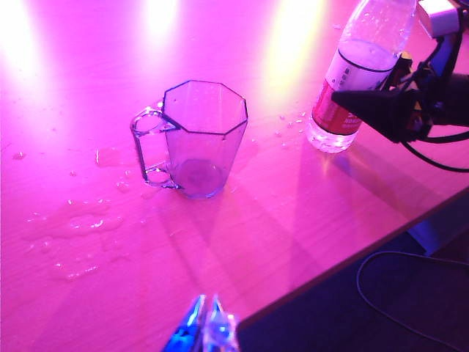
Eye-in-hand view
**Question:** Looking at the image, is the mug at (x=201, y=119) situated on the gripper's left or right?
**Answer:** left

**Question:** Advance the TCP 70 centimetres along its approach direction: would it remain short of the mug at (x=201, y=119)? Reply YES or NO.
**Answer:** NO

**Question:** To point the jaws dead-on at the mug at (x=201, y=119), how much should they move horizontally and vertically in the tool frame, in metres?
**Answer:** 0.036 to the left and 0.039 down

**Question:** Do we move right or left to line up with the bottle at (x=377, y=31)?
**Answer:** right

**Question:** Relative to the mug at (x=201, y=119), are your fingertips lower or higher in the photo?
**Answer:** lower

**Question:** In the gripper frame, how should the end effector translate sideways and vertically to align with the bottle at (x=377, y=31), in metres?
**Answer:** 0.144 to the right and 0.044 up

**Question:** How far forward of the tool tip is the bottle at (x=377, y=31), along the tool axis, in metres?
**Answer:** 0.305

